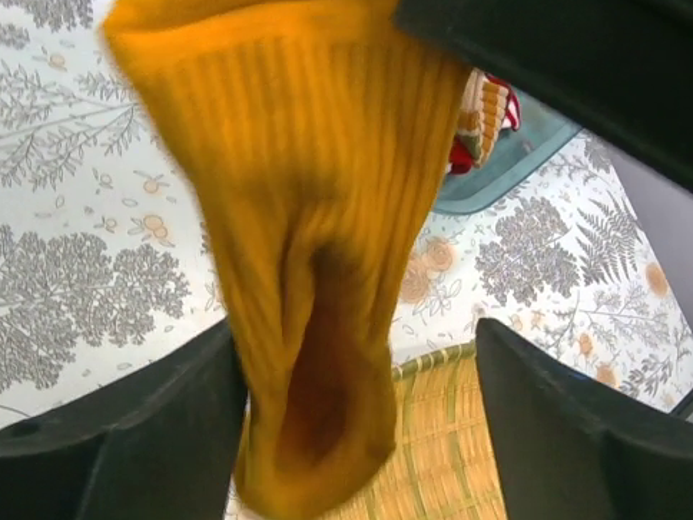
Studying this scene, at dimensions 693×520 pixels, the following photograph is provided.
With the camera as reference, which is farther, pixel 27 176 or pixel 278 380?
pixel 27 176

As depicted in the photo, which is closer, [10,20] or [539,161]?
[10,20]

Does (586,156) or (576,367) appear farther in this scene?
(586,156)

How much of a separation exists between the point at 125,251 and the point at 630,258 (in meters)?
0.532

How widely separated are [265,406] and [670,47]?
10.9 centimetres

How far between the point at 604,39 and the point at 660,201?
2.140 ft

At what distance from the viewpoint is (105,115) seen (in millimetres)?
358

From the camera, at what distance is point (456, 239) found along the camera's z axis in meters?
0.484

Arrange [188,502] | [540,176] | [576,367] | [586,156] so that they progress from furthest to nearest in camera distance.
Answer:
[586,156] → [540,176] → [576,367] → [188,502]

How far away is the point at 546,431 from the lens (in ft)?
0.286

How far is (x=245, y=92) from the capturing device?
0.379 ft

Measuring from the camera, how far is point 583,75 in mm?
105

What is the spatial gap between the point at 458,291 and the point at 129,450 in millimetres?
409

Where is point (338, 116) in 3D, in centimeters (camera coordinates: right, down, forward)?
(-0.2, -3.1, 12.1)

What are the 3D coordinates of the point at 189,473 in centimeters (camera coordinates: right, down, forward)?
(-2.8, 3.9, 10.3)

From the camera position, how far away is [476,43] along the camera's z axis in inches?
4.41

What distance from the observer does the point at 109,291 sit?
327 mm

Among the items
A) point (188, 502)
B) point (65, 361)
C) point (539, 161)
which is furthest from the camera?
point (539, 161)

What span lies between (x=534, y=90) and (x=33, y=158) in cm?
30.9

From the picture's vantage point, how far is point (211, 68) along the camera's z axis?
11.4cm

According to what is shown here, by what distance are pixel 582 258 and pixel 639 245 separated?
0.118 metres

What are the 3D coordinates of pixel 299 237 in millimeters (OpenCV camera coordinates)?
(-10, -5, 121)

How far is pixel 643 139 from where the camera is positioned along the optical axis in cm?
10.2
